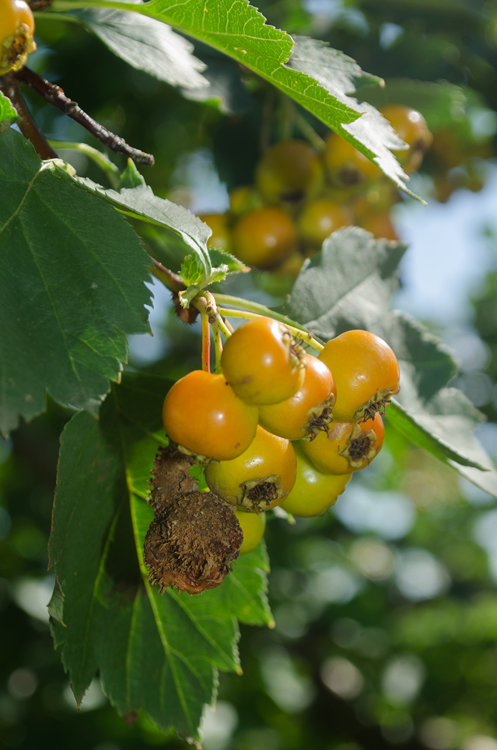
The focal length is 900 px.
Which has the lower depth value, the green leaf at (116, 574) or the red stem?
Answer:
The red stem.
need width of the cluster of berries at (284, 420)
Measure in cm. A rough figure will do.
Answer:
3 cm.
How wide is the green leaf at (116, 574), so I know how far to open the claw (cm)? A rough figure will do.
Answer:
4 cm.
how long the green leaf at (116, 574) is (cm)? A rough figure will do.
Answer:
6 cm.
